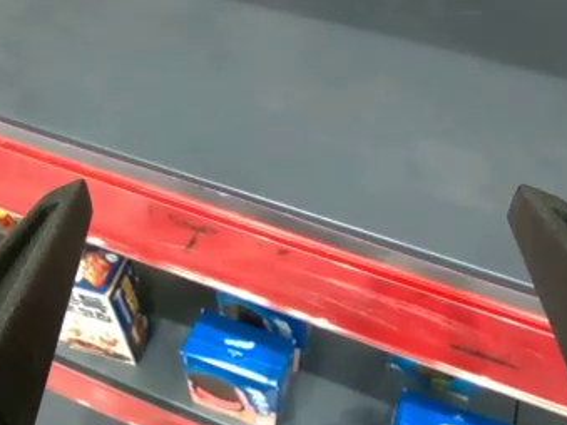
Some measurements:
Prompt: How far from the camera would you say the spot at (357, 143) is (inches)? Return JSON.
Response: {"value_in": 10}

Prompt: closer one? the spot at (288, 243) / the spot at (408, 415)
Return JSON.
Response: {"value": "spot at (288, 243)"}

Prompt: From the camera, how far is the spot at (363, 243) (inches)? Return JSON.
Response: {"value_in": 9}

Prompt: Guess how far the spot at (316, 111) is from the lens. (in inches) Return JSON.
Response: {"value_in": 10}

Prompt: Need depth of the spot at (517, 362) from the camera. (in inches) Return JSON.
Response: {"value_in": 9}

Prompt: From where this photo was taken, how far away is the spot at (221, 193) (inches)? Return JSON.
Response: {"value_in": 9}

